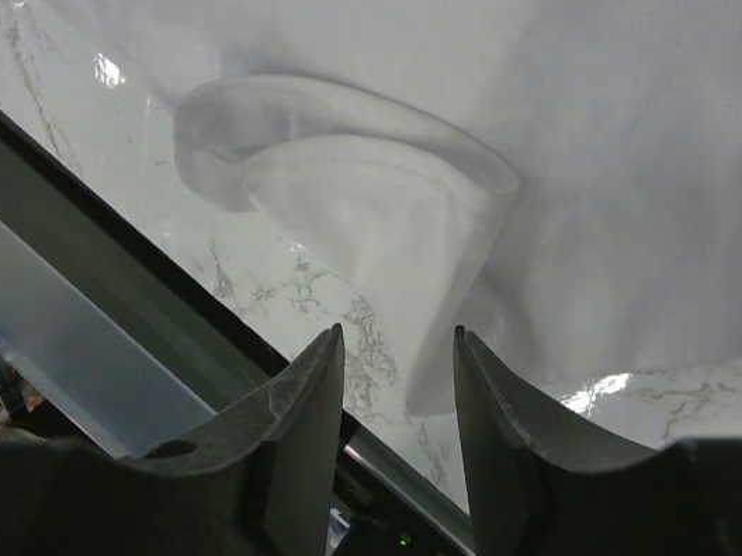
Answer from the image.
Input: Should the hand be moved left or right to match up with the white cloth located at <656, 77>?
Output: From what I can see, right.
Input: What forward distance along the gripper's pointing direction separates the fingertips from the white cloth located at <656, 77>?
Output: Looks like 2.1in.
